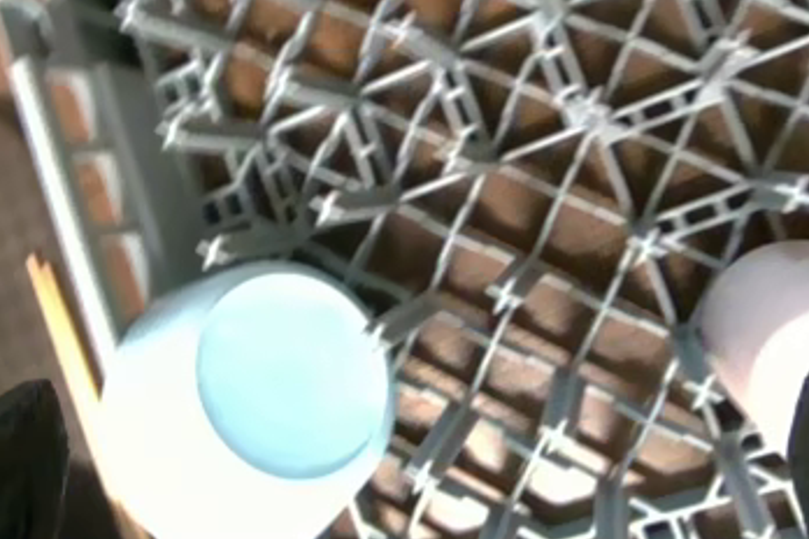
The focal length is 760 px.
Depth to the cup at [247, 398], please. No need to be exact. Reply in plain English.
The cup at [247, 398] is at a depth of 11 in.
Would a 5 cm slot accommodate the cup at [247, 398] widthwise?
Nope
